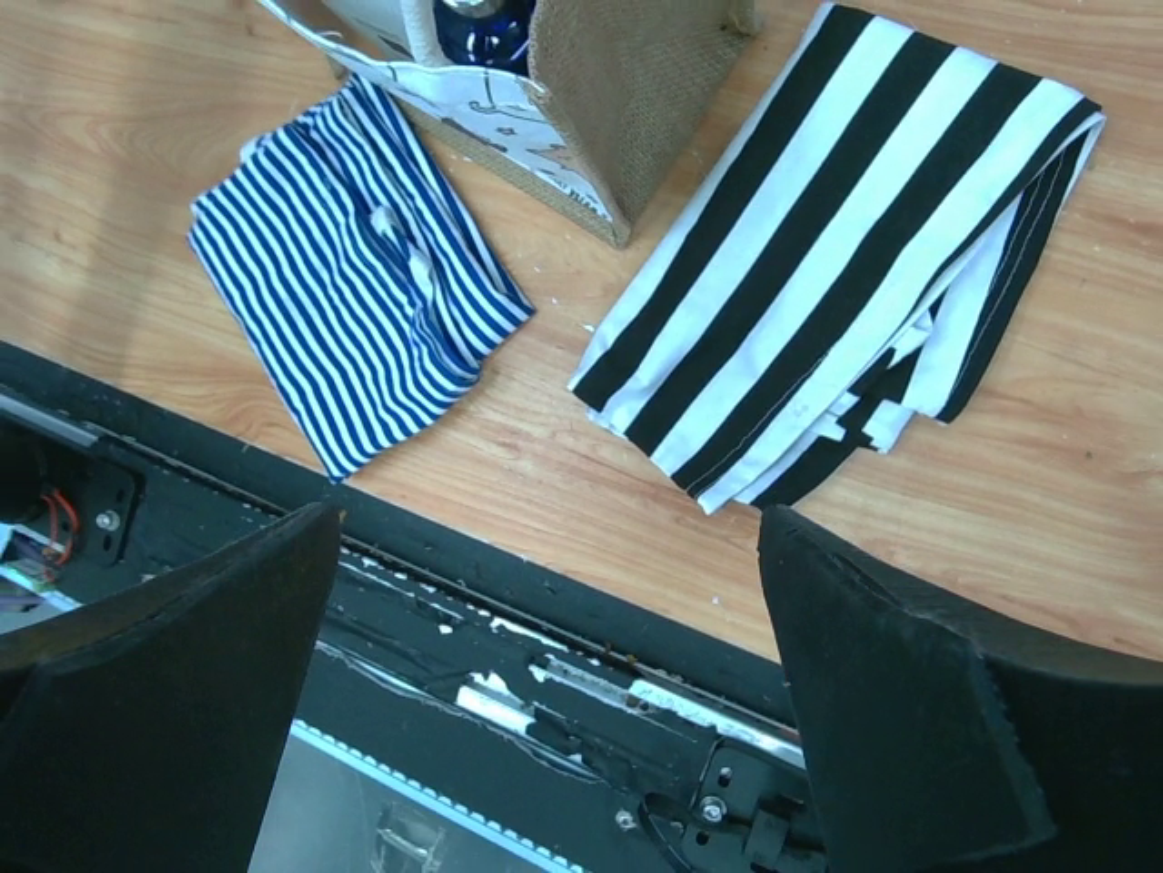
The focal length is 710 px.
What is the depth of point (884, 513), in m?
0.36
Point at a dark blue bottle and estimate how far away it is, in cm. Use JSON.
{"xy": [482, 31], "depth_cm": 25.6}
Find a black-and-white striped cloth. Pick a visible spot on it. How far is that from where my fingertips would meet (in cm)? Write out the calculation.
Where the fingertips would meet: at (545, 524), depth ≈ 14.9 cm
Black-and-white striped cloth: at (829, 295), depth ≈ 34.2 cm
Forward = object depth − fingertip depth = 34.2 − 14.9 = 19.3 cm
Right of the fingertips ≈ 12.9 cm
Down from the fingertips ≈ -8.5 cm
Total distance = √(forward² + right² + down²) = √(19.3² + 12.9² + (-8.5)²) = 24.7 cm
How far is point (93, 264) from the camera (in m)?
0.50
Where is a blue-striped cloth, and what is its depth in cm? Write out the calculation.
Location: (357, 273)
Edge pixels: (251, 342), (460, 204)
Size in the image = √((460 − 251)² + (342 − 204)²) = 250 px
True size ≈ 15.7 cm
Depth = focal length × true size / size in the image = 710 × 15.7 / 250 = 44.6 cm
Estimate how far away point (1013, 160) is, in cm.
30.8
